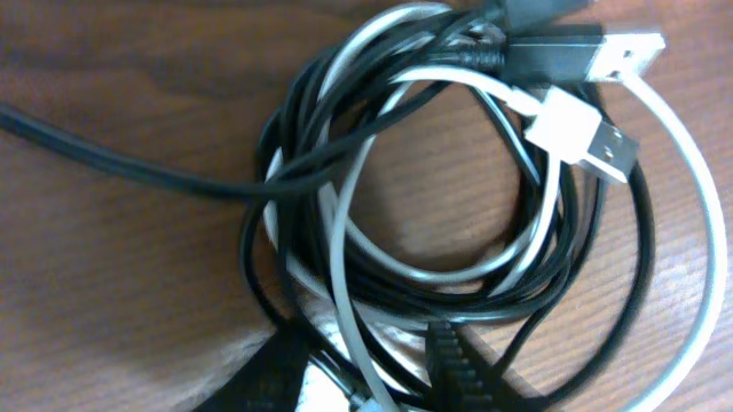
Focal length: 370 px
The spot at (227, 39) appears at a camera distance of 9cm.
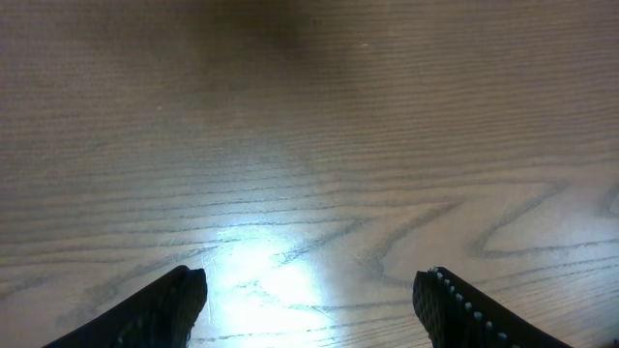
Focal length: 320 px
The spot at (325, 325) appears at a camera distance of 25cm.
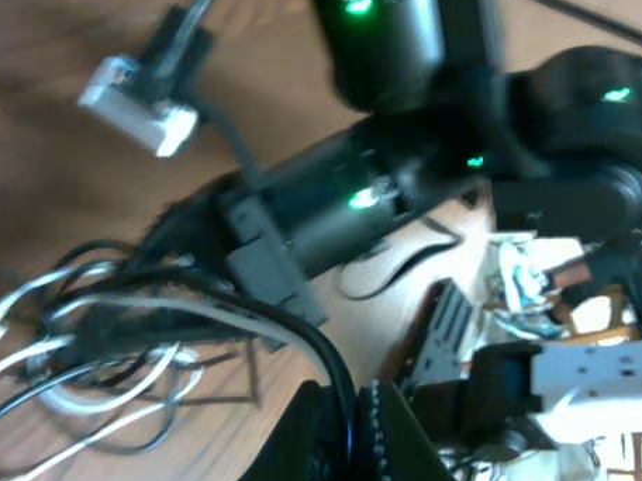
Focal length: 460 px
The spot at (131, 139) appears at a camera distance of 39cm.
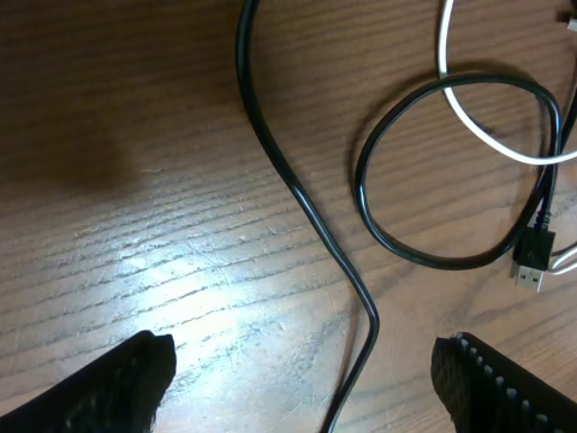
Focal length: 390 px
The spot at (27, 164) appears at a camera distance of 12cm.
